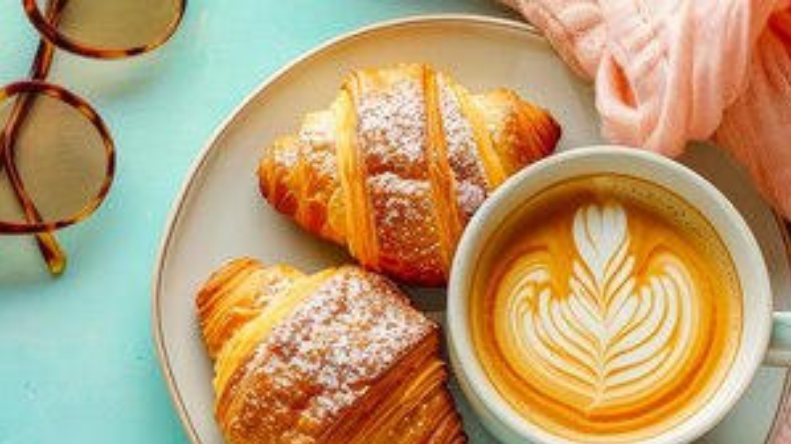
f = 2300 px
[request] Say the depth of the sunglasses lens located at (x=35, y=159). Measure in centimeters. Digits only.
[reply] 77.6
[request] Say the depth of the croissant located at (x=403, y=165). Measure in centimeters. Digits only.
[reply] 72.1
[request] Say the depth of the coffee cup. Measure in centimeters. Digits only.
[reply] 71.3
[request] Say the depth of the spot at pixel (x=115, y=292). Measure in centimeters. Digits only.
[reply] 77.8
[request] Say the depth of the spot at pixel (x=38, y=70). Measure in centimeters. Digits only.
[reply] 78.4
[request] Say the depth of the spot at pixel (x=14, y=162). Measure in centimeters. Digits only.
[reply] 77.6
